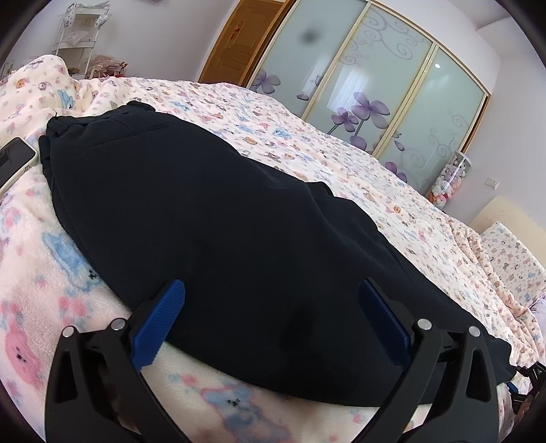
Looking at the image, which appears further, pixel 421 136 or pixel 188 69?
pixel 188 69

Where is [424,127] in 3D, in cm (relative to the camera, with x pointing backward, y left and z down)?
(-164.1, -163.8, -103.4)

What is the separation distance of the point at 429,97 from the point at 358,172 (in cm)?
188.7

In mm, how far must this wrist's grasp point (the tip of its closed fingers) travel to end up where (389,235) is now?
321

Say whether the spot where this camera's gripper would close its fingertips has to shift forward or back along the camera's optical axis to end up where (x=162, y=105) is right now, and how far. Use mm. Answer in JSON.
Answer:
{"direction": "forward", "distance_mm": 211}

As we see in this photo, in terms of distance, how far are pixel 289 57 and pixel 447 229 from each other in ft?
7.139

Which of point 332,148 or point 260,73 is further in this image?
point 260,73

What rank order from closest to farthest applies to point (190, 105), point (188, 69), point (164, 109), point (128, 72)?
1. point (164, 109)
2. point (190, 105)
3. point (128, 72)
4. point (188, 69)

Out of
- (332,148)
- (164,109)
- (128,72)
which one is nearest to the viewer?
(164,109)

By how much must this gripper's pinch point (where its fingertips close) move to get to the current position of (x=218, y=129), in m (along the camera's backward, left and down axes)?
(-0.270, 0.112, -0.233)

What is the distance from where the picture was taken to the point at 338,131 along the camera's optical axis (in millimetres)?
1988

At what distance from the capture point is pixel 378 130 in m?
1.847

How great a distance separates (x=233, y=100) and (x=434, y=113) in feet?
7.297

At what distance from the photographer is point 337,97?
1.825 metres

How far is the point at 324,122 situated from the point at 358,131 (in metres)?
0.371

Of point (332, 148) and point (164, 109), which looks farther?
point (332, 148)

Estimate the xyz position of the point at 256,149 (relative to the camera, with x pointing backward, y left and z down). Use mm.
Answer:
(-386, 32, -142)

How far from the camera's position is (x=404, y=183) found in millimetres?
1074

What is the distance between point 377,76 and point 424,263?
7.094ft

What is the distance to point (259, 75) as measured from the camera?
6.337 feet

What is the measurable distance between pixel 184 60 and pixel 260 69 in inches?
47.45

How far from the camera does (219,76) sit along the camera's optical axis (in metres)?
2.396

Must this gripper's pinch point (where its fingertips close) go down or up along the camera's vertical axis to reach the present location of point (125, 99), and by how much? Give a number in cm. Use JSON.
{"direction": "up", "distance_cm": 27.3}

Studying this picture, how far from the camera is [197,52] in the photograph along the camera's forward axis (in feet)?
6.976

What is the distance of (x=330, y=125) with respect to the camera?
198.3cm

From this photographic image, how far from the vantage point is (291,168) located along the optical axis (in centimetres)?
38.3

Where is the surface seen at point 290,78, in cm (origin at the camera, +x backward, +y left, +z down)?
(-186.2, -19.1, -156.7)
